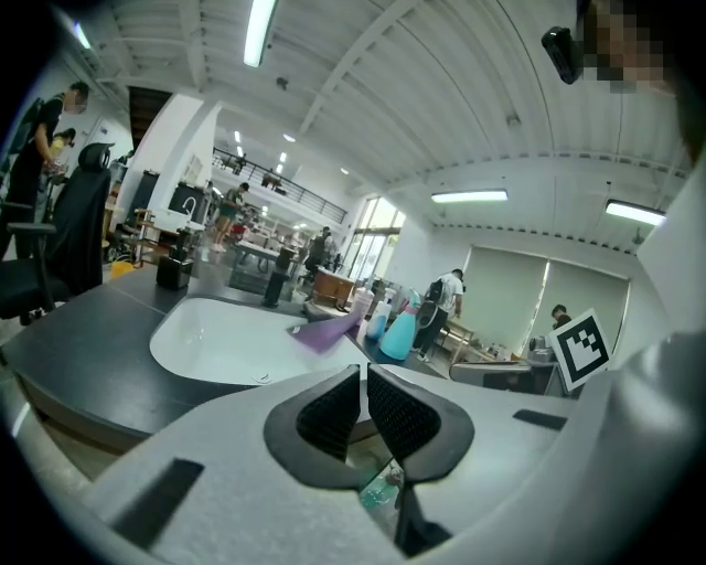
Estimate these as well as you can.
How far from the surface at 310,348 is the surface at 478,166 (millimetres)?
approximately 2674 mm
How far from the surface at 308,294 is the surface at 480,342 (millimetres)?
approximately 3444 mm
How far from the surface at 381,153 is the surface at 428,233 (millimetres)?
approximately 2429 mm
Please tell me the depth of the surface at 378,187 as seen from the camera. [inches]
approximately 115.2 in
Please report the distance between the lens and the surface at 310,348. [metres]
approximately 0.476 m
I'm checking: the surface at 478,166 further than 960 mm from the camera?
yes
